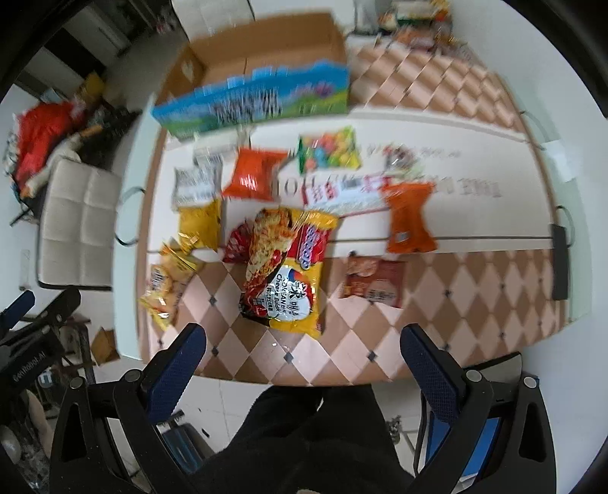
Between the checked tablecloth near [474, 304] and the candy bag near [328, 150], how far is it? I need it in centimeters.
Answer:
31.7
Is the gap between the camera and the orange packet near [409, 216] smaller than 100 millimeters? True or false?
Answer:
false
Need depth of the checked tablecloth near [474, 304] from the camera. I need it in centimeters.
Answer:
27.1
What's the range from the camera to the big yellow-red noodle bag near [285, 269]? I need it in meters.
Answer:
0.272
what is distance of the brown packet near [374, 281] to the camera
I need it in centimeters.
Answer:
28.6
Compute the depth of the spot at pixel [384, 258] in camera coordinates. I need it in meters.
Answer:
0.293
